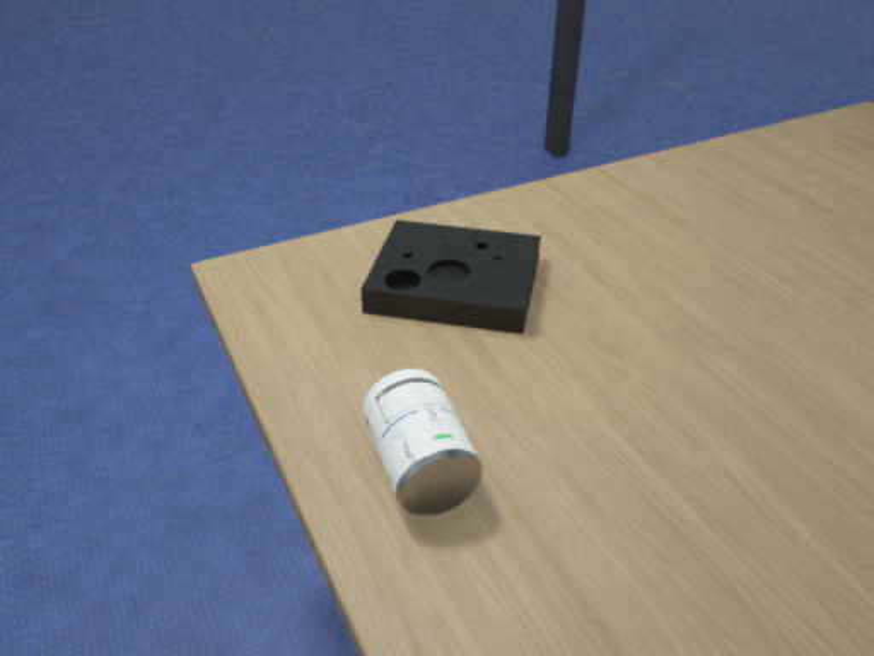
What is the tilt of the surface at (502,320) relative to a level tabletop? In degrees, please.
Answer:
~90 degrees
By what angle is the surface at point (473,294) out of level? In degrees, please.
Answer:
~2 degrees
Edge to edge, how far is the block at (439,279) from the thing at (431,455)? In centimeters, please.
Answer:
~14.6 centimetres
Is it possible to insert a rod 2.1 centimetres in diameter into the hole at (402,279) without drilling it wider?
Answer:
Yes
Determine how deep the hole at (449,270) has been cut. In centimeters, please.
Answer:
~0.9 centimetres
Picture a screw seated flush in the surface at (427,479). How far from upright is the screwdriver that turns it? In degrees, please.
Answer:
~90 degrees
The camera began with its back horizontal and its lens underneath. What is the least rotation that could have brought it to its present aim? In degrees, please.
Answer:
~52 degrees
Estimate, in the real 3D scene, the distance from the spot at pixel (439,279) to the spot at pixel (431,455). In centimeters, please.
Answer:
~31.6 centimetres
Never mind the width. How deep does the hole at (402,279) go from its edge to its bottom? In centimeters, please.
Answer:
~1.9 centimetres
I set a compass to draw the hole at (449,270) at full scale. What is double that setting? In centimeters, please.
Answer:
~4.8 centimetres
